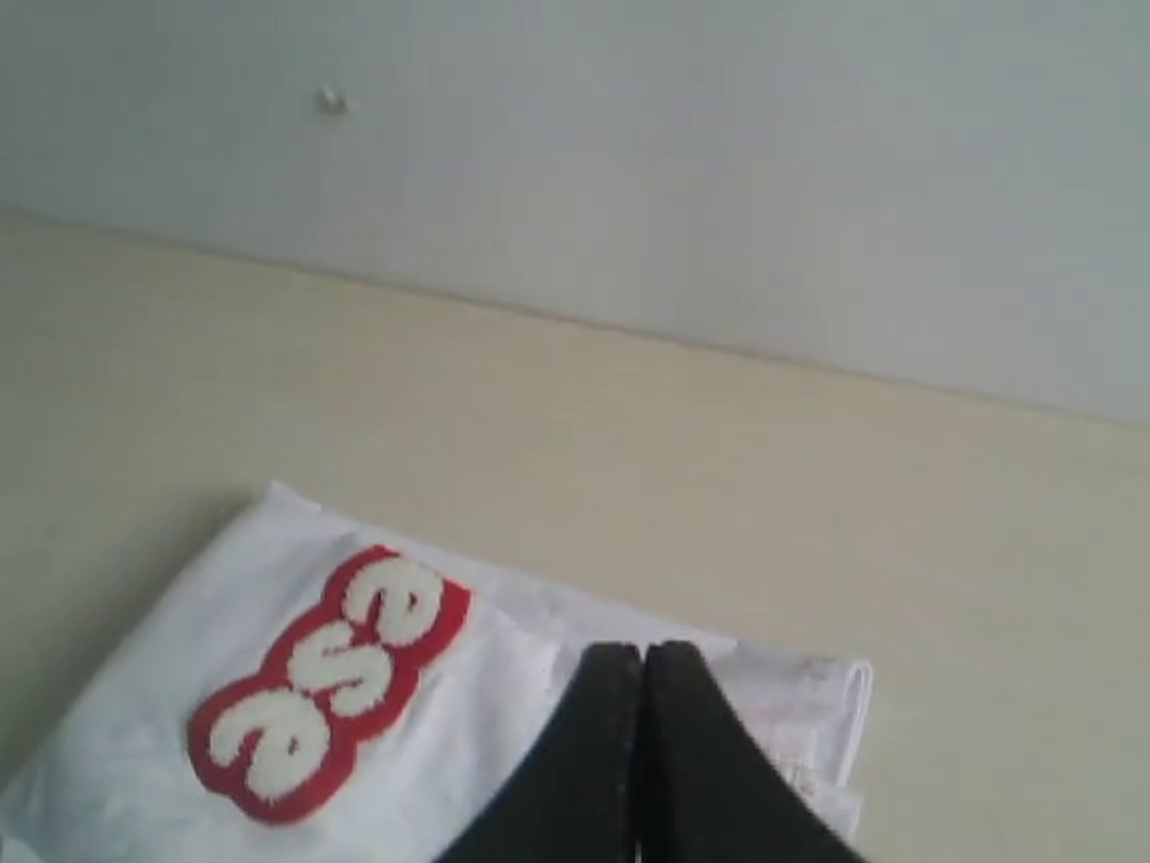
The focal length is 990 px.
Query: From the image, estimate how long the red logo near (273, 741) really is.
Result: roughly 127 mm
Query: What is the depth value of the red logo near (273, 741)?
Result: roughly 412 mm
